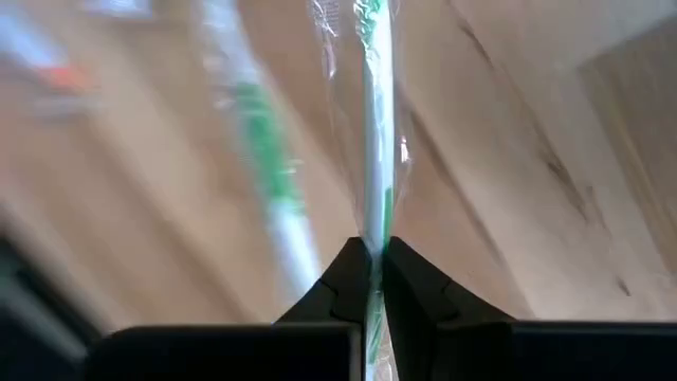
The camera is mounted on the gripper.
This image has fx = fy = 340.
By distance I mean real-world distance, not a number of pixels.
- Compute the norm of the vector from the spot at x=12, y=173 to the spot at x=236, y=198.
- 13.9 cm
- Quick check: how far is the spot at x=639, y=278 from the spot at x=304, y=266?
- 15.2 cm
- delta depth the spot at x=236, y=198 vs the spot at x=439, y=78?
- 3.6 cm
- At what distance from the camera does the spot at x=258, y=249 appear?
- 18.0 cm
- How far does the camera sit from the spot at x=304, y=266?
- 17.8 cm
